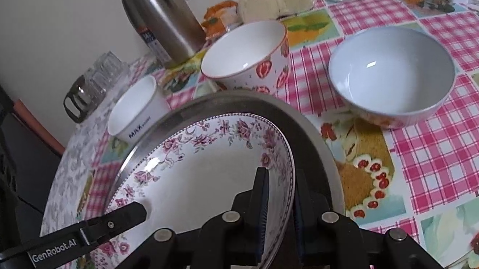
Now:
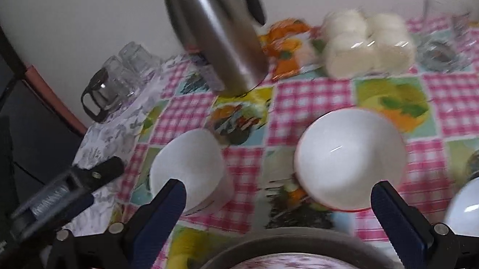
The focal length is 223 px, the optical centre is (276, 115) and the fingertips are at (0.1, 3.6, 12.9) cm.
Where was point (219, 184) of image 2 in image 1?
[152, 100]
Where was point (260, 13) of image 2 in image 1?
out of view
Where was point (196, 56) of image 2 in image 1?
[145, 34]
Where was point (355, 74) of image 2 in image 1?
[267, 18]
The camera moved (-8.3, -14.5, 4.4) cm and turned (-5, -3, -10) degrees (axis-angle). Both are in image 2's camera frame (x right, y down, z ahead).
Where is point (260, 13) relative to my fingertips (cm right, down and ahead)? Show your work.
Same point in image 1: out of view, so can't triangulate
Depth by eye ≈ 27.7 cm
Right of the camera ≈ -2.1 cm
Down from the camera ≈ -13.8 cm
Offset = (right, down, depth) - fingertips = (-2.1, -13.8, 27.7) - (0.1, 3.6, 12.9) = (-2.2, -17.4, 14.8) cm
Would the fingertips close on that exact spot? no
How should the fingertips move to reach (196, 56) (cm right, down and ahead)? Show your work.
Same point in image 1: (145, 34)
Lens distortion: too large to triangulate
Depth by eye ≈ 32.3 cm
Right of the camera ≈ -12.5 cm
Down from the camera ≈ -9.2 cm
Offset = (right, down, depth) - fingertips = (-12.5, -9.2, 32.3) - (0.1, 3.6, 12.9) = (-12.6, -12.8, 19.4) cm
Would the fingertips close on that exact spot? no
